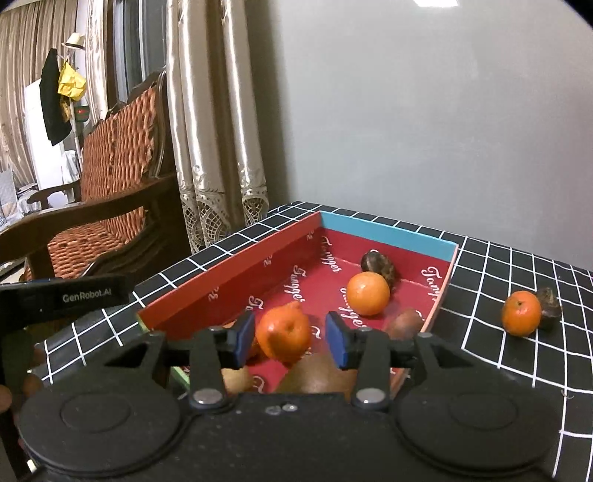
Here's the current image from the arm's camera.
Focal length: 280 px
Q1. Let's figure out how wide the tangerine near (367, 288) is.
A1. 3.9 cm

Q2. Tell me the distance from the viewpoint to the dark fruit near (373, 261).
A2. 25.8 cm

